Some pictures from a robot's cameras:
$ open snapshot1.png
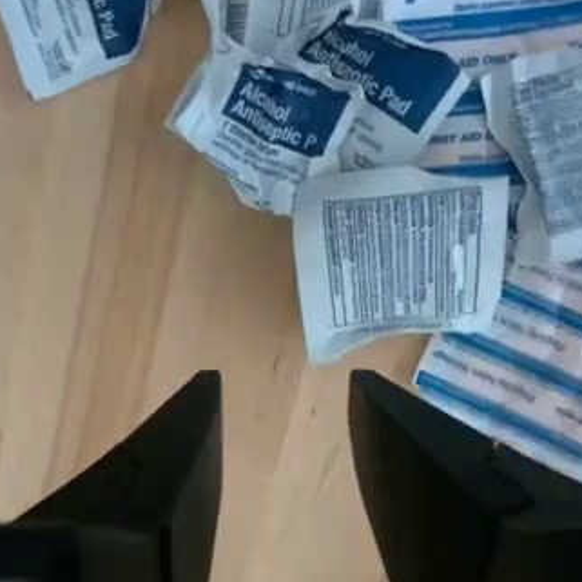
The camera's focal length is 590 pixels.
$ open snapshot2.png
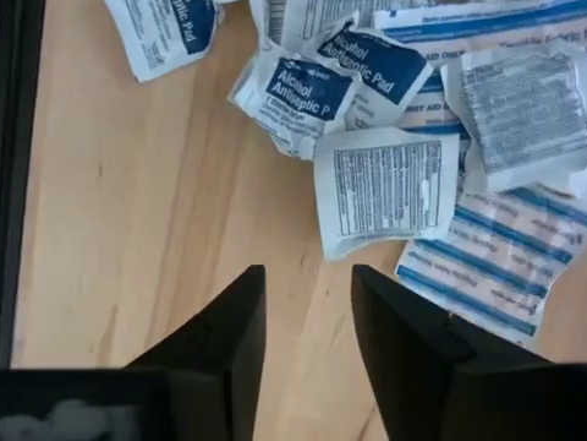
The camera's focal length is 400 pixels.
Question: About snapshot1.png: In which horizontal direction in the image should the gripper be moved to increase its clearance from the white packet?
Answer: left

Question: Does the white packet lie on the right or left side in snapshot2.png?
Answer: right

